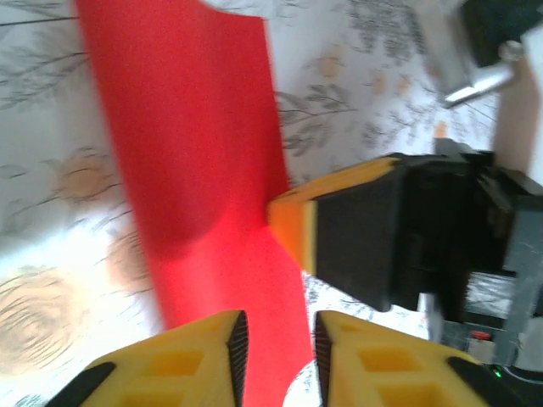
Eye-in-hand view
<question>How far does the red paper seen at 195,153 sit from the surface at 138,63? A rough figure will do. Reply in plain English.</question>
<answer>The straight-line distance between the surface at 138,63 and the red paper seen at 195,153 is 39 millimeters.</answer>
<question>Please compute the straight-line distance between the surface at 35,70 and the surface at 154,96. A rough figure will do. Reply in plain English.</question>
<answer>The straight-line distance between the surface at 35,70 and the surface at 154,96 is 37 millimeters.</answer>
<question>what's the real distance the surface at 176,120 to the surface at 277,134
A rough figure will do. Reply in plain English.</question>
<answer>In the real scene, the surface at 176,120 and the surface at 277,134 are separated by 55 millimeters, point to point.</answer>
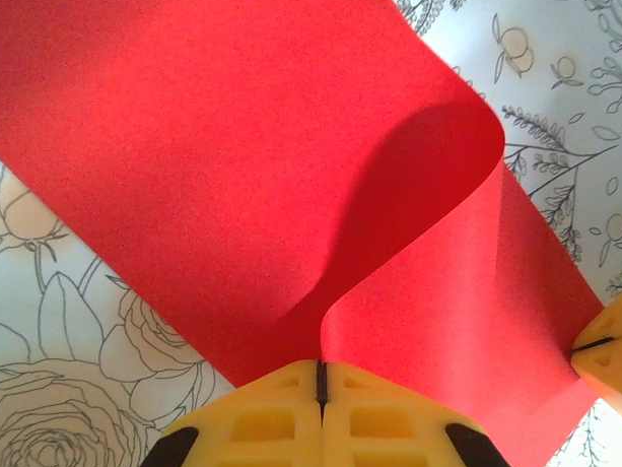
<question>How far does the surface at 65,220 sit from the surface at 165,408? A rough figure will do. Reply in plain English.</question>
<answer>The straight-line distance between the surface at 165,408 and the surface at 65,220 is 49 millimeters.</answer>
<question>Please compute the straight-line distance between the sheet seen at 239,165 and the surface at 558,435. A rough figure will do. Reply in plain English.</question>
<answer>The straight-line distance between the sheet seen at 239,165 and the surface at 558,435 is 130 millimeters.</answer>
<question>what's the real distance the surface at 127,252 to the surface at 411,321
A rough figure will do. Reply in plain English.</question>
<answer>In the real scene, the surface at 127,252 and the surface at 411,321 are separated by 73 millimeters, point to point.</answer>
